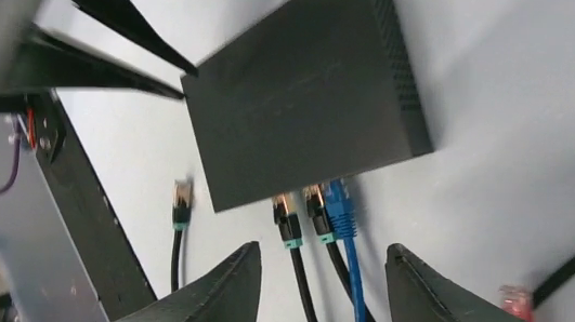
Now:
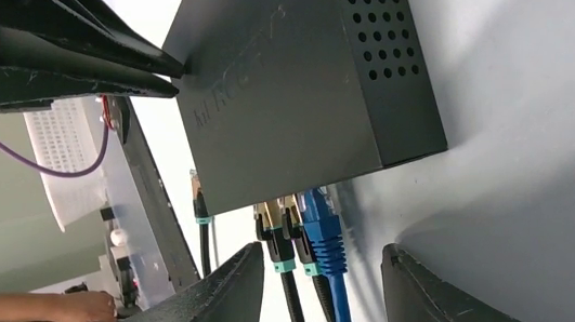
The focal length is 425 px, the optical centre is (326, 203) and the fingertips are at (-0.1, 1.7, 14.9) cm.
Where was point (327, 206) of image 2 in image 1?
[344, 192]
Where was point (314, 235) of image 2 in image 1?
[335, 211]
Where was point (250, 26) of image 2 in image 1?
[302, 67]
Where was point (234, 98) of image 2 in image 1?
[273, 120]
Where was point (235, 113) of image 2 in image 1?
[272, 129]
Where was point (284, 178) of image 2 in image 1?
[314, 172]
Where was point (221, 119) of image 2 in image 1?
[252, 134]
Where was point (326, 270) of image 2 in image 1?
[343, 235]
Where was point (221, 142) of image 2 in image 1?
[249, 150]
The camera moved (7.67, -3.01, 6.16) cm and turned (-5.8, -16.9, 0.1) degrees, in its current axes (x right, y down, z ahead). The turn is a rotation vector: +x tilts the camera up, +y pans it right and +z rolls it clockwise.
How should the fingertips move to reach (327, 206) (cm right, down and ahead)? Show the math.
In image 1: (344, 192)
Lens distortion: small
Corrected for the turn = (344, 192) rotated by (5.8, 16.9, -0.1) degrees = (476, 146)
Shift in x = 476 - 327 = 149 px
Pixels from centre = 476 - 326 = 150 px
Depth = (focal length · move right - pixels from centre · move ahead) / shift = (425 · 7.67 - 150 · 6.16) / 149 = (3259.75 - 924) / 149 = 2335.75 / 149 = 15.7 cm
Right of the camera = (x - centre x) · depth / focal length = (327 - 326) · 15.7 / 425 = 0.0 cm
Down from the camera = (y - centre y) · depth / focal length = (206 - 203) · 15.7 / 425 = 0.1 cm
From the fingertips = (right, down, depth) - fingertips = (0.0, 0.1, 15.7) - (-0.1, 1.7, 14.9) = (0.1, -1.6, 0.8) cm
Would closing now pinch that exact spot? no
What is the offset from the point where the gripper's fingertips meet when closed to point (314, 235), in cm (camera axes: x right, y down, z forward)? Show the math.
In image 1: (335, 211)
Lens distortion: small
Corrected for the turn = (335, 211) rotated by (5.8, 16.9, -0.1) degrees = (465, 167)
Shift in x = 465 - 314 = 151 px
Pixels from centre = 465 - 326 = 139 px
Depth = (focal length · move right - pixels from centre · move ahead) / shift = (425 · 7.67 - 139 · 6.16) / 151 = (3259.75 - 856.24) / 151 = 2403.51 / 151 = 15.9 cm
Right of the camera = (x - centre x) · depth / focal length = (314 - 326) · 15.9 / 425 = -0.4 cm
Down from the camera = (y - centre y) · depth / focal length = (235 - 203) · 15.9 / 425 = 1.2 cm
From the fingertips = (right, down, depth) - fingertips = (-0.4, 1.2, 15.9) - (-0.1, 1.7, 14.9) = (-0.3, -0.5, 1.0) cm
Would closing now pinch that exact spot? maybe
